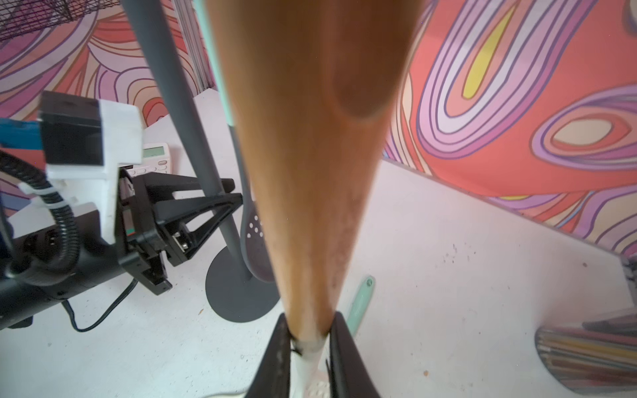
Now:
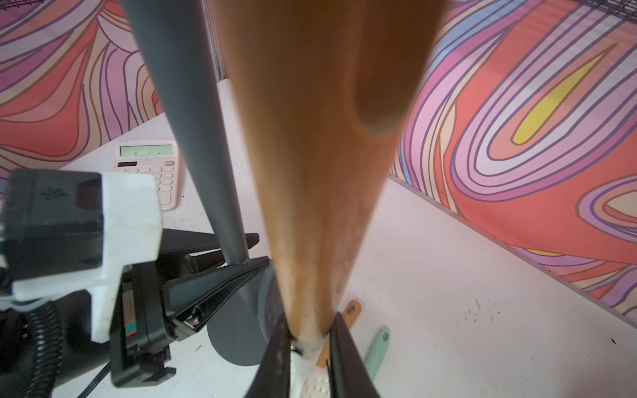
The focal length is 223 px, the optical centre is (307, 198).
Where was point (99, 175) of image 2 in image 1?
[95, 98]
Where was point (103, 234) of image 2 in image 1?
[102, 131]
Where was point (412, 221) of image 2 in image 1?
[389, 186]
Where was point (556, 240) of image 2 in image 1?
[521, 182]
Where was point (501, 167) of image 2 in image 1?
[459, 123]
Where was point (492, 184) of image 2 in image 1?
[456, 141]
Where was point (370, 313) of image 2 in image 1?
[355, 266]
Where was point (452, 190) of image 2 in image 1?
[423, 154]
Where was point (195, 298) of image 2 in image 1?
[180, 214]
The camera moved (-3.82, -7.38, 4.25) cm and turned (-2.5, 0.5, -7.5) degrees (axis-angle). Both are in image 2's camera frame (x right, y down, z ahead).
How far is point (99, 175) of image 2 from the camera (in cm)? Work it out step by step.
In image 1: (95, 98)
Lens distortion: small, but non-square pixels can throw off triangulation
Depth by eye ≈ 9.6 cm
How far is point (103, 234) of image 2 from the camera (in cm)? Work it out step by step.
In image 1: (102, 131)
Lens distortion: small
Corrected for the turn = (102, 131) rotated by (2.5, -0.5, 7.5) degrees = (106, 93)
Parallax in y = 93 − 234 = -141 px
Pixels from centre = 93 − 198 = -105 px
Depth = (focal length × move down − pixels from centre × move ahead) ÷ parallax = (223 × (-7.38) − (-105) × 4.25) ÷ (-141) = (-1645.74 − (-446.25)) ÷ (-141) = -1199.49 ÷ (-141) = 8.5 cm
